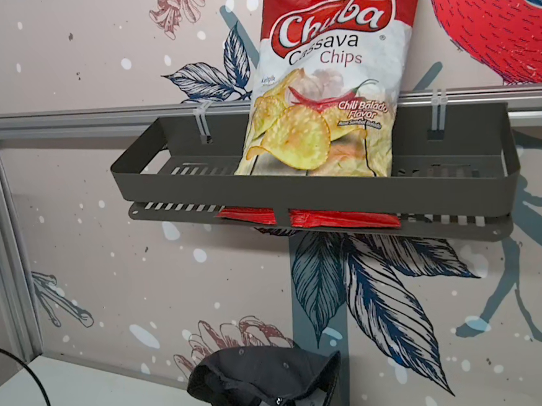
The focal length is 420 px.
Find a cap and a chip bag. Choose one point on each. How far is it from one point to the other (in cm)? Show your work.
Cap: at (268, 388), depth: about 58.5 cm
Chip bag: at (325, 80), depth: about 41.2 cm
Gap across the image: about 36.2 cm
Depth gap = 58.5 - 41.2 = 17.3 cm
Straight-line distance = sqrt(gap across the image^2 + depth gap^2) = sqrt(36.2^2 + 17.3^2) = 40.1 cm
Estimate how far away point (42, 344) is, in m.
0.859
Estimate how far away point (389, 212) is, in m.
0.369
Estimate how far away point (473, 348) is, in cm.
55.6
